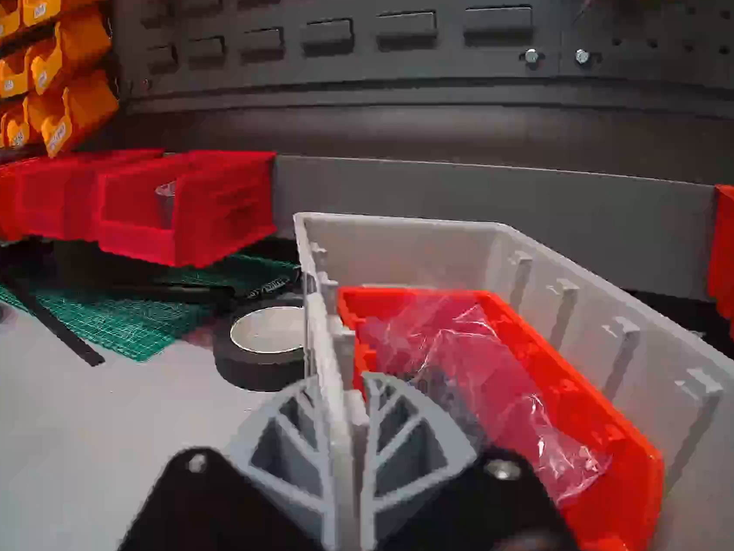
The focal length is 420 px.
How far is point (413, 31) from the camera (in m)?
0.33
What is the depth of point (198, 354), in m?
0.37
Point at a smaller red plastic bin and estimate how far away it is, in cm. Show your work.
Position in the image: (222, 188)
Opposite edges: (98, 208), (271, 208)
Apparent size = 271 − 98 = 173 px
Actual size ≈ 15.2 cm
Distance = focal length × actual size / apparent size = 420 × 15.2 / 173 = 36.9 cm
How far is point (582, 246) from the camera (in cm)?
30.0
